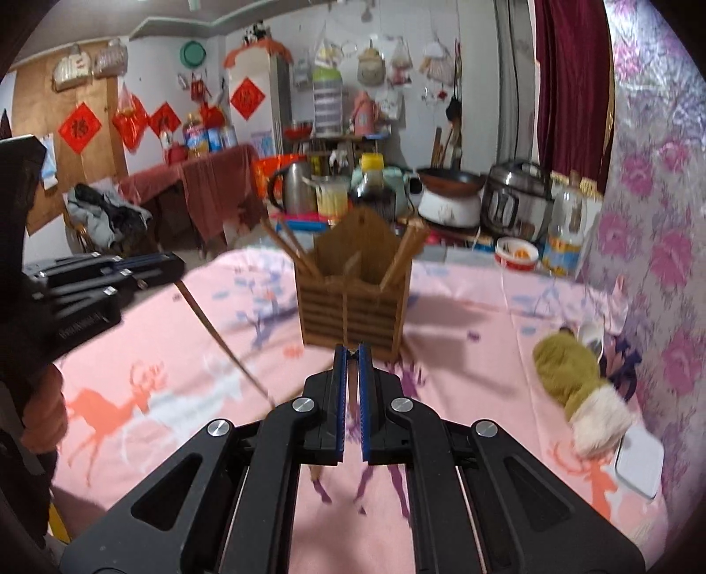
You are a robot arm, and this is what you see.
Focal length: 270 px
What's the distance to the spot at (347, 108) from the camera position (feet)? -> 6.6
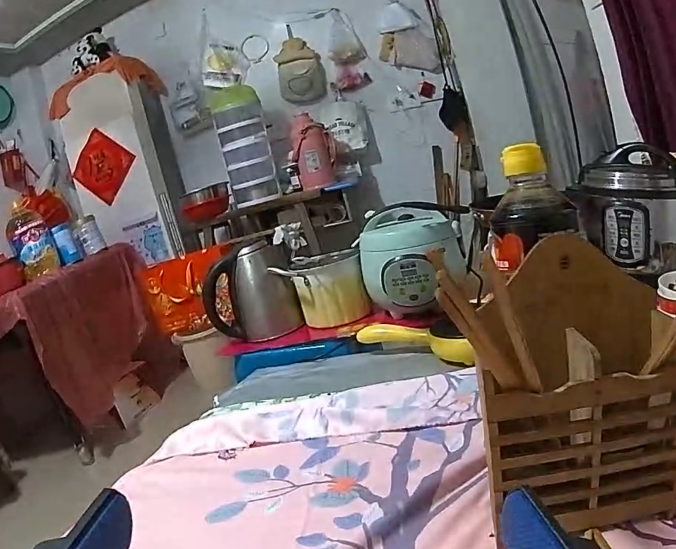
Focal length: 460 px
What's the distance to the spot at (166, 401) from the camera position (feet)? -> 6.6
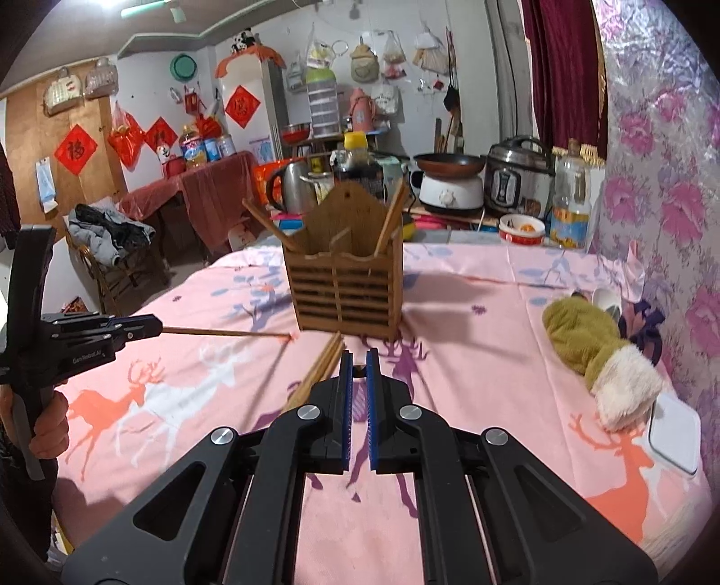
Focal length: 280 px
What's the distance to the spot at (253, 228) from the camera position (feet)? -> 7.3
